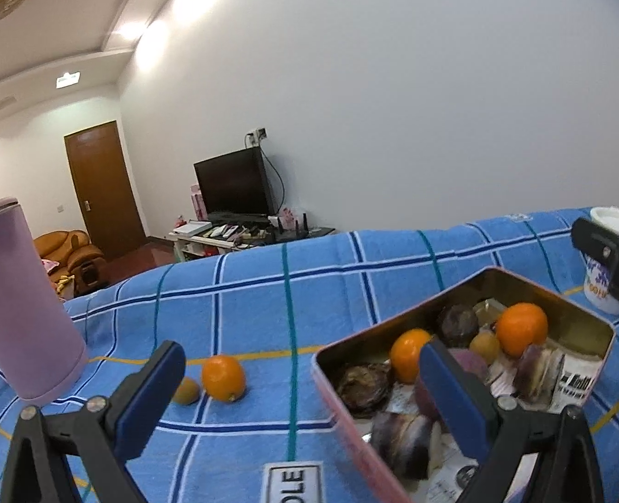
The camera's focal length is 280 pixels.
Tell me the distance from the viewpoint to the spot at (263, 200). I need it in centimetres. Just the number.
172.4

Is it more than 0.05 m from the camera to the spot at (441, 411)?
Yes

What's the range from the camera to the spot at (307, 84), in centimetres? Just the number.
135.9

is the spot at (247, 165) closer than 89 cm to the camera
No

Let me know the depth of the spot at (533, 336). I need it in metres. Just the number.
0.158

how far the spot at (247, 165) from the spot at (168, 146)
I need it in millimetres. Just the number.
1493

